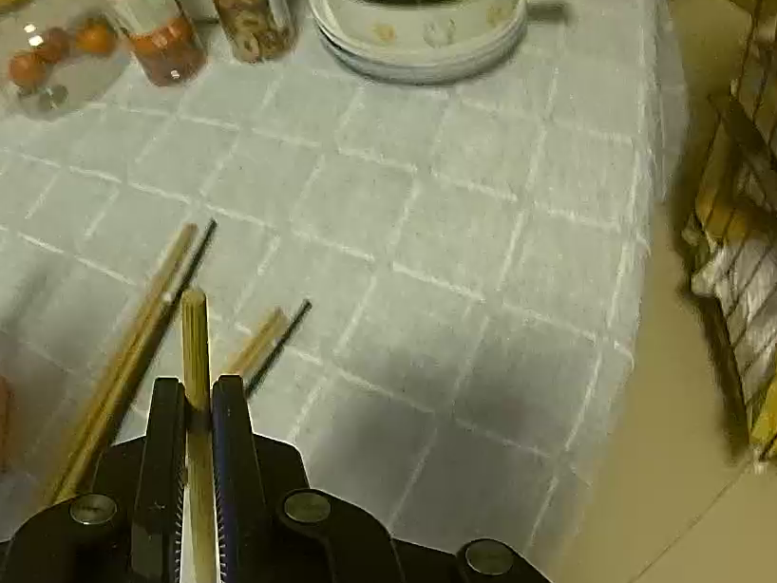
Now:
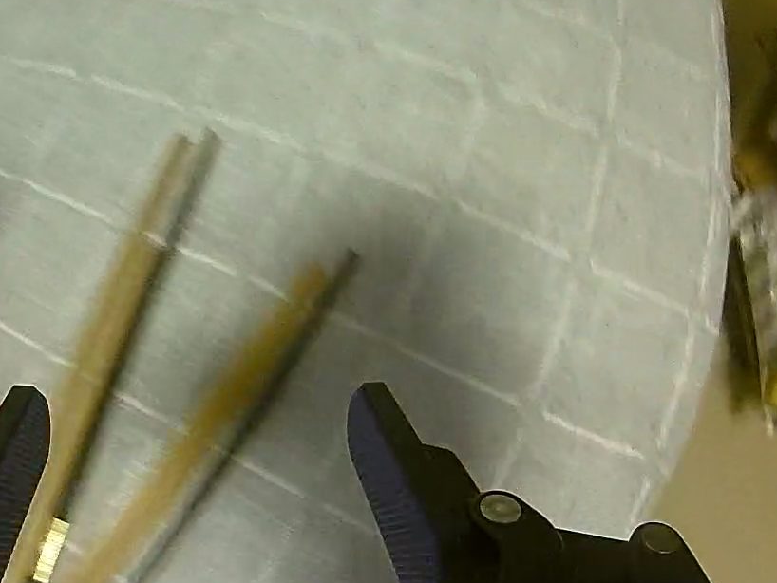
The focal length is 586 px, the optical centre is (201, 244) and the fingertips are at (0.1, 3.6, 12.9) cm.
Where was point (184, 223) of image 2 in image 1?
[188, 285]
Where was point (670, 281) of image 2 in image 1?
[578, 313]
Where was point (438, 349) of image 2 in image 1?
[369, 372]
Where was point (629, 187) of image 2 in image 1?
[543, 241]
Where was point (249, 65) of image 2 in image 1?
[243, 169]
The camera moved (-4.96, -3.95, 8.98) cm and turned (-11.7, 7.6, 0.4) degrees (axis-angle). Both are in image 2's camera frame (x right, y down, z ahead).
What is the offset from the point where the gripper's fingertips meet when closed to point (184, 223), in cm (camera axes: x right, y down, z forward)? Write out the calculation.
Match in image 1: (188, 285)
Lens distortion: small
Corrected for the turn = (188, 285) rotated by (11.7, -7.6, -0.4) degrees = (109, 165)
Shift in x = 109 - 184 = -75 px
Pixels from centre = 109 - 201 = -92 px
Depth = (focal length * move right - pixels from centre * move ahead) / shift = (586 * (-4.96) - (-92) * 8.98) / (-75) = (-2906.56 - (-826.16)) / (-75) = -2080.4 / (-75) = 27.7 cm
Right of the camera = (x - centre x) * depth / focal length = (184 - 201) * 27.7 / 586 = -0.8 cm
Down from the camera = (y - centre y) * depth / focal length = (223 - 244) * 27.7 / 586 = -1.0 cm
From the fingertips = (right, down, depth) - fingertips = (-0.8, -1.0, 27.7) - (0.1, 3.6, 12.9) = (-0.9, -4.6, 14.8) cm
Between the fingers? no
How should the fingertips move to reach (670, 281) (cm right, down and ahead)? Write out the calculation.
Match in image 1: (578, 313)
Lens distortion: too large to triangulate
Depth by eye ~ 20.8 cm
Right of the camera ~ 21.9 cm
Down from the camera ~ 1.7 cm
From the fingertips = (right, down, depth) - fingertips = (21.9, 1.7, 20.8) - (0.1, 3.6, 12.9) = (21.8, -1.9, 7.9) cm
Between the fingers? no
